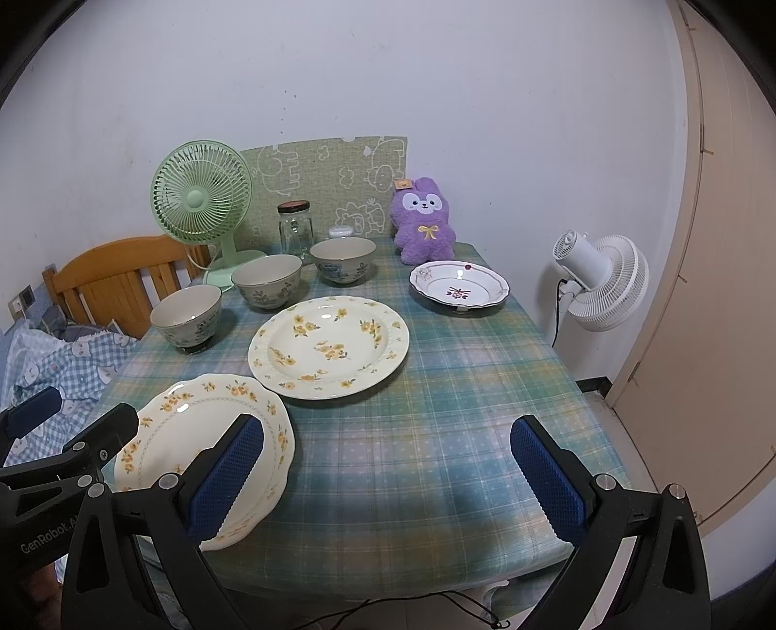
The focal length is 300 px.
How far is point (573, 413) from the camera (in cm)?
29.9
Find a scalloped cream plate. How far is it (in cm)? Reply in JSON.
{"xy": [335, 346], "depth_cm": 40.2}
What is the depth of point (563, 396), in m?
0.32
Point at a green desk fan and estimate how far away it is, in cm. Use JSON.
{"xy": [200, 189], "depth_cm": 42.2}
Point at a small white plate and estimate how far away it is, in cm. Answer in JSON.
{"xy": [464, 285], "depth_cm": 54.5}
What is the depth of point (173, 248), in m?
0.68
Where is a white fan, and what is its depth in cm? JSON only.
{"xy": [610, 272], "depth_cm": 60.4}
